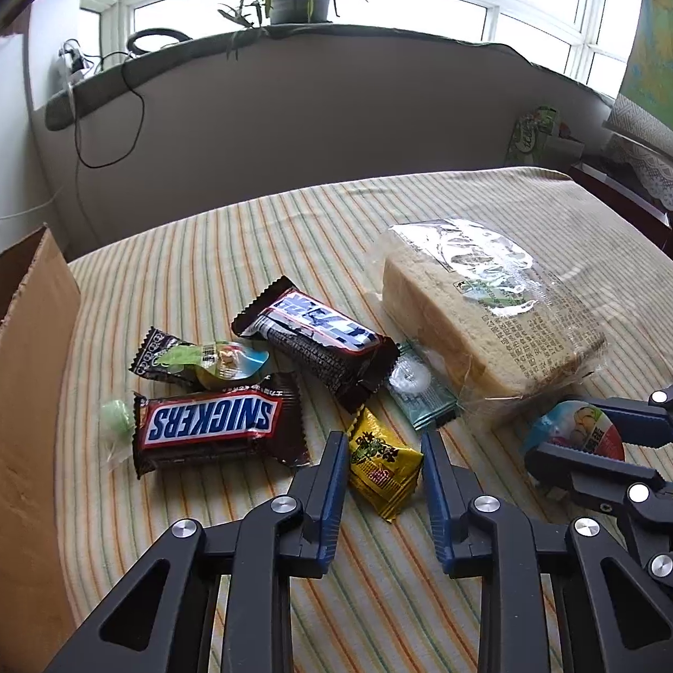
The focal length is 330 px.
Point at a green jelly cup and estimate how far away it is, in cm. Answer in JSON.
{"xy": [213, 361], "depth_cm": 12.2}
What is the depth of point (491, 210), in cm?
27.0
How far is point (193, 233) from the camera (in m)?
0.216
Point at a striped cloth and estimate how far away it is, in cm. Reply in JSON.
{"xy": [201, 496], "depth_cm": 10.8}
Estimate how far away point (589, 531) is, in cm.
6.1
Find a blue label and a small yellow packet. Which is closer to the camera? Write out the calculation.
Blue label: at (321, 334), depth ≈ 14.1 cm
Small yellow packet: at (382, 464), depth ≈ 11.5 cm
Depths: 11.5 < 14.1
Closer to the camera: small yellow packet
